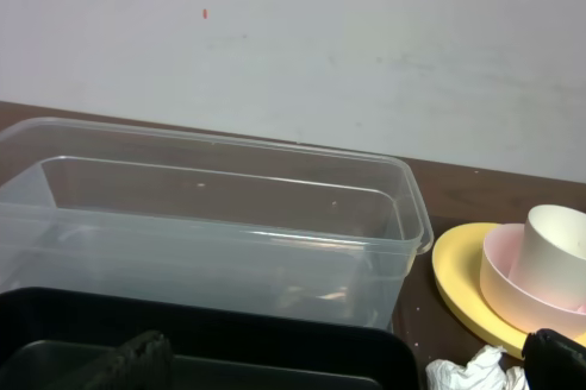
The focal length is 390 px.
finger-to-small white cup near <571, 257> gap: 24.7 centimetres.
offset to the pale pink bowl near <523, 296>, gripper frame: Right by 13.7 centimetres, down by 11.7 centimetres, forward by 17.1 centimetres.
